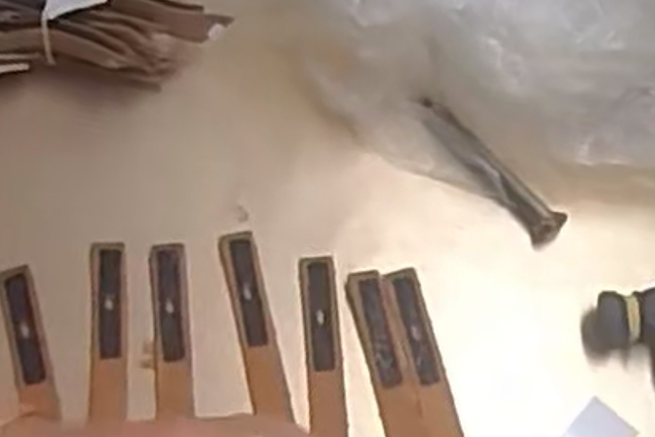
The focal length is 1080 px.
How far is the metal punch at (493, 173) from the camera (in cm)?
54.2
